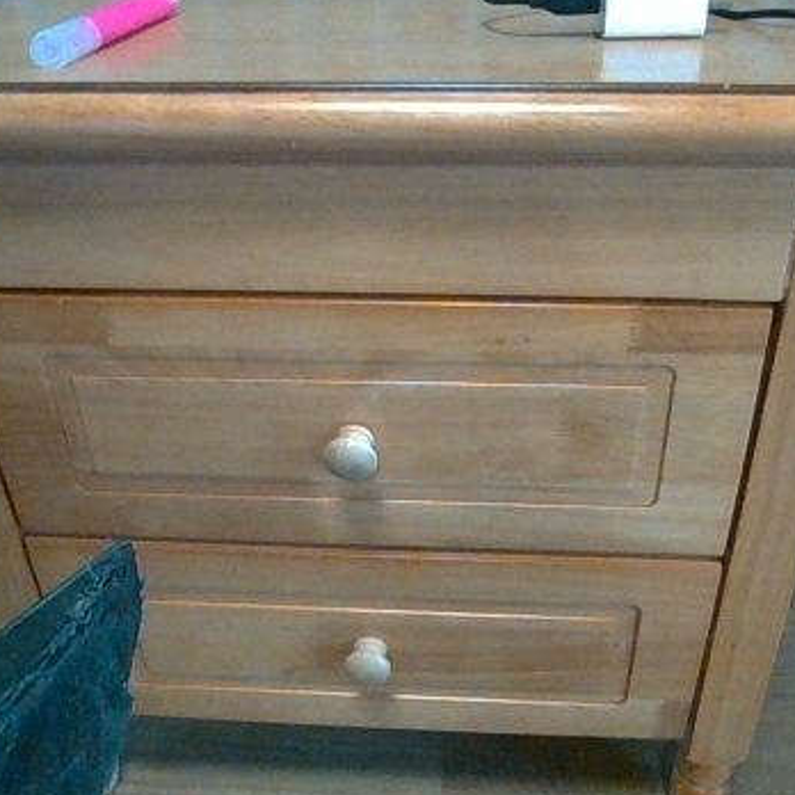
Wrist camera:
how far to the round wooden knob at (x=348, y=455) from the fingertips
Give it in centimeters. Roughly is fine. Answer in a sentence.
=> The Euclidean distance from the gripper fingertips to the round wooden knob at (x=348, y=455) is 32 cm.
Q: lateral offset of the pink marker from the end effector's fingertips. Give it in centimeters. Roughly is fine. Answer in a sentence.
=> Lining my fingers up with the pink marker takes a sideways move of 16 cm to the left.
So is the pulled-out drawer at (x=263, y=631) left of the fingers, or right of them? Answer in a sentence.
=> In the photo, the pulled-out drawer at (x=263, y=631) is found to the left of the gripper.
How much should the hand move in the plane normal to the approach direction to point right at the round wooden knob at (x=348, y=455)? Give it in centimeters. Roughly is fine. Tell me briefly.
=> It's 4 cm to the left and 18 cm down.
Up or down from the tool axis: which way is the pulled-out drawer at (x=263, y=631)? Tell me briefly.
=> Move down.
